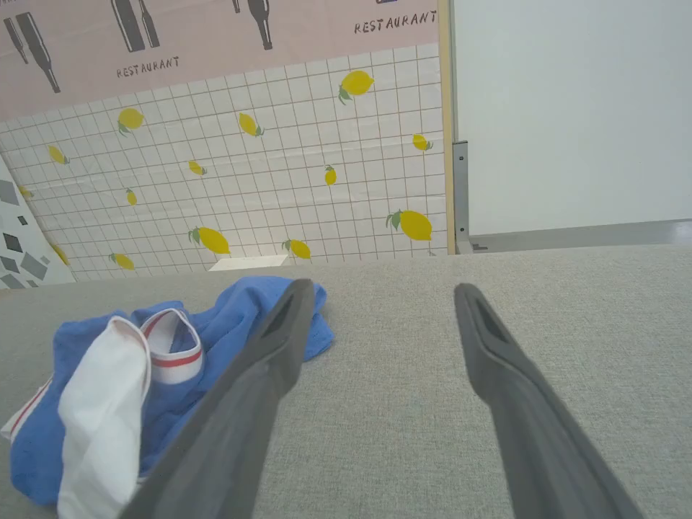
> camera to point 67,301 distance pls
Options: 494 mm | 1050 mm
494 mm
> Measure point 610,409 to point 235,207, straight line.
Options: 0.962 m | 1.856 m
0.962 m
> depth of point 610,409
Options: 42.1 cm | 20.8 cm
20.8 cm
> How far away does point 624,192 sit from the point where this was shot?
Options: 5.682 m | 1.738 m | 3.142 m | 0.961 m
0.961 m
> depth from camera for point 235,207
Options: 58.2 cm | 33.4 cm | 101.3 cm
101.3 cm
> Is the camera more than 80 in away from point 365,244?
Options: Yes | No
No
